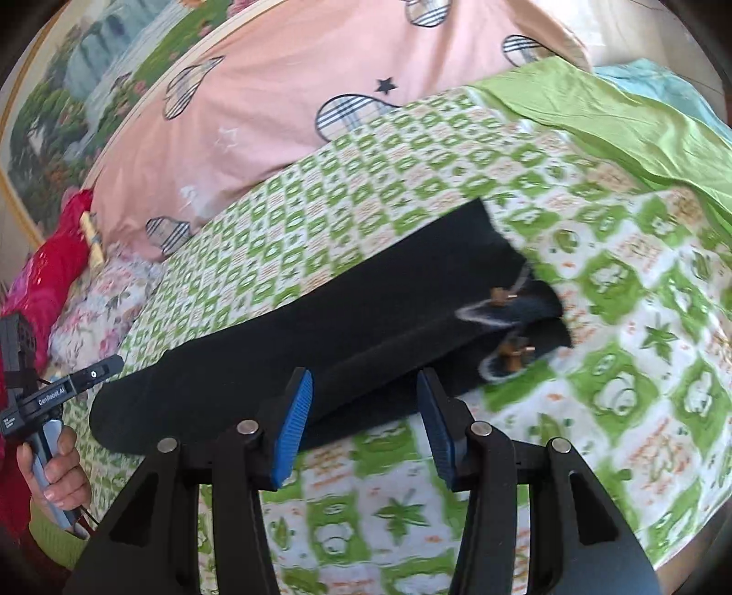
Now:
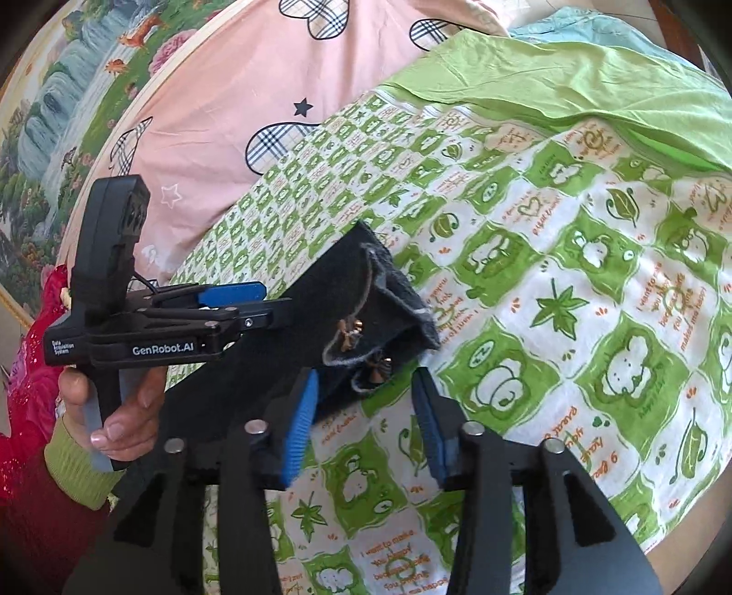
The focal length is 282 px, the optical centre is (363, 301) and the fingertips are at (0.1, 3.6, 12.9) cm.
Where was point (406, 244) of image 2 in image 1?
[522, 247]
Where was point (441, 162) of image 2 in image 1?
[545, 179]
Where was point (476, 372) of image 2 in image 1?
[598, 379]
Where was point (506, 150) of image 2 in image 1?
[606, 188]
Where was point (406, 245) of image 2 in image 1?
[523, 249]
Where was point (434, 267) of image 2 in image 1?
[557, 277]
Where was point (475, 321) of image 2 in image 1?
[599, 335]
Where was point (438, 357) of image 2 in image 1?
[568, 361]
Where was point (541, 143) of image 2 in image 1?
[647, 194]
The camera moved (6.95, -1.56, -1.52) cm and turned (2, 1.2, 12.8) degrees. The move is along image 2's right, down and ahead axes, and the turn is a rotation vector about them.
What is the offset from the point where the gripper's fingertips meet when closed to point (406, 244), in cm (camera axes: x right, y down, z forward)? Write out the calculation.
Match in image 1: (522, 247)
Lens distortion: too large to triangulate
Depth ≈ 19.1 cm
Right of the camera ≈ 3.0 cm
Down from the camera ≈ -4.0 cm
From the fingertips = (right, down, depth) − fingertips = (3.0, -4.0, 19.1) − (0.1, 3.6, 12.9) = (2.9, -7.6, 6.2) cm
If I closed now, would that point be between the fingertips? no
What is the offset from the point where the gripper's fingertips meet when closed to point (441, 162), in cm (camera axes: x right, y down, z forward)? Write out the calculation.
Match in image 1: (545, 179)
Lens distortion: too large to triangulate
Depth ≈ 23.7 cm
Right of the camera ≈ 7.4 cm
Down from the camera ≈ -13.2 cm
From the fingertips = (right, down, depth) − fingertips = (7.4, -13.2, 23.7) − (0.1, 3.6, 12.9) = (7.3, -16.8, 10.8) cm
If I closed now, would that point be between the fingertips? no
